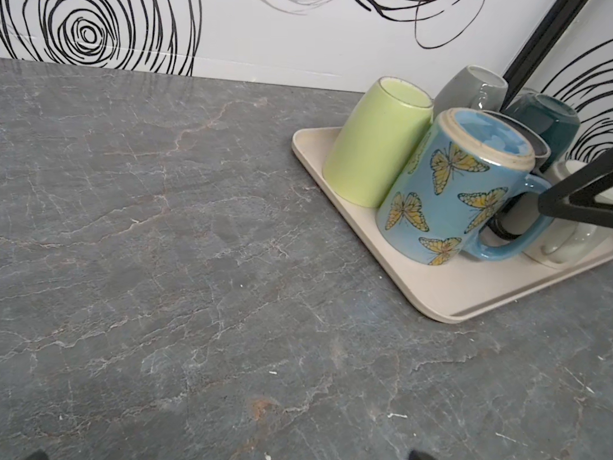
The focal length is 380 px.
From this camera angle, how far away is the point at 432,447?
0.271 m

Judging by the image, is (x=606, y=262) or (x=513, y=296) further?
(x=606, y=262)

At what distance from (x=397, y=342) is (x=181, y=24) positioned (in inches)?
18.58

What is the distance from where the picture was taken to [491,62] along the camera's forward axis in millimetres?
803

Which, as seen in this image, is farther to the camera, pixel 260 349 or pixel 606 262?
pixel 606 262

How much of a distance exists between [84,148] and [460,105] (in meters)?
0.442

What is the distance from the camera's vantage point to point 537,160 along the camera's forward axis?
41.4 centimetres

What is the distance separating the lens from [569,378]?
0.370m

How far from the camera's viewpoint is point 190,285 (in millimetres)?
282

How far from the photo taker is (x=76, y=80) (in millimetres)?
413

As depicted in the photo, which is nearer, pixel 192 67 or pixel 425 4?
pixel 192 67

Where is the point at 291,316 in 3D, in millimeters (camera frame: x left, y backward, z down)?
(14, -300, 65)

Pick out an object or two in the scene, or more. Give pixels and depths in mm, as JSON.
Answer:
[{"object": "bare grey stone-patterned table", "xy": [45, 261], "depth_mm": 247}, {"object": "lime-green mug", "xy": [372, 146], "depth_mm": 402}]

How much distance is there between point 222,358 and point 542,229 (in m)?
0.319

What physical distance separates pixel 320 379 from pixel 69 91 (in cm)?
39.4

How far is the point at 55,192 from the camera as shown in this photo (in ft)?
0.957

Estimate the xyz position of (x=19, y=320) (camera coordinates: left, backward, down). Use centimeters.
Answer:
(18.7, -21.2, 5.5)

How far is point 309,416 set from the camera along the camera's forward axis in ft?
0.819
